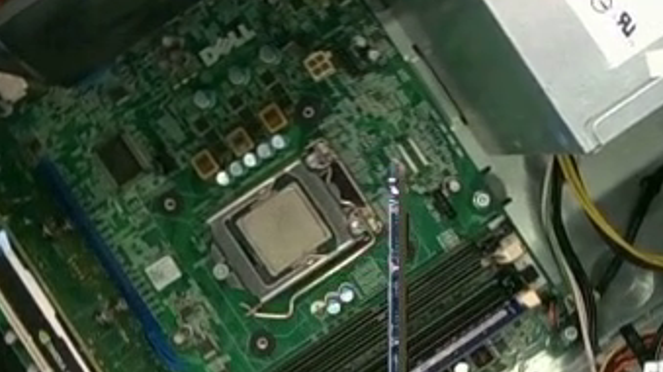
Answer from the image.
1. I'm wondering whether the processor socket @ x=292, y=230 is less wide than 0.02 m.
Nope
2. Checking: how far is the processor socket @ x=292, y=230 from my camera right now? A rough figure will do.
Somewhere near 35 cm.
